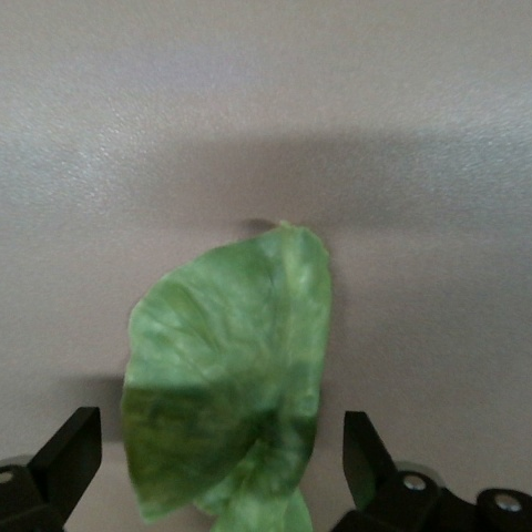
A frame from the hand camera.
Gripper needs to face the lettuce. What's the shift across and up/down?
0.2 centimeters right, 3.0 centimeters up.
